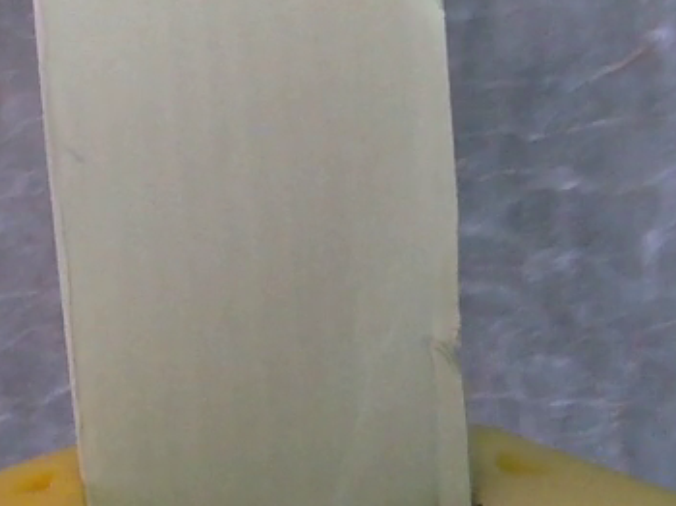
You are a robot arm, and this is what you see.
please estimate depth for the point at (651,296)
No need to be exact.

Looks like 17 centimeters.

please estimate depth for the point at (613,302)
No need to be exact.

Looks like 17 centimeters.

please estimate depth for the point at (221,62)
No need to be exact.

Looks like 7 centimeters.

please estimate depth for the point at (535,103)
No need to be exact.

Looks like 17 centimeters.

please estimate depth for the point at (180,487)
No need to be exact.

Looks like 7 centimeters.

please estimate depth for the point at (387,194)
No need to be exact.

Looks like 7 centimeters.

